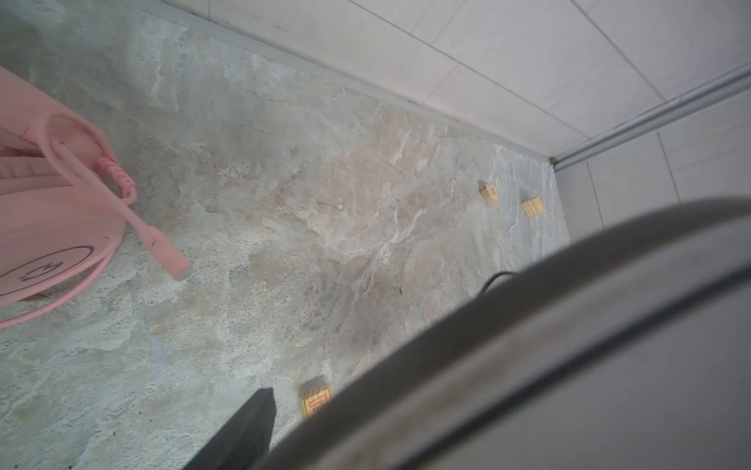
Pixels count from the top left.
Q1. Please estimate the fingertips' distance from the pink headphones @ (x=63, y=217).
A1. 17.9 cm.

